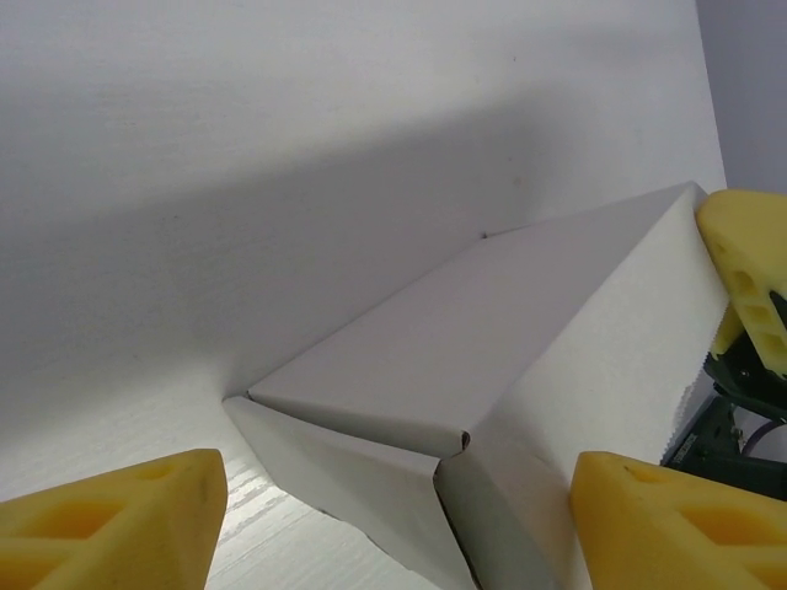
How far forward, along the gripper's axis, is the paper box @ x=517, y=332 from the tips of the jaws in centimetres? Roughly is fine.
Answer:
3 centimetres
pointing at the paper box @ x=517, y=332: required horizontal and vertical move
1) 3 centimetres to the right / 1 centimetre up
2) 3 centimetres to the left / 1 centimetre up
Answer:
1) 3 centimetres to the right / 1 centimetre up
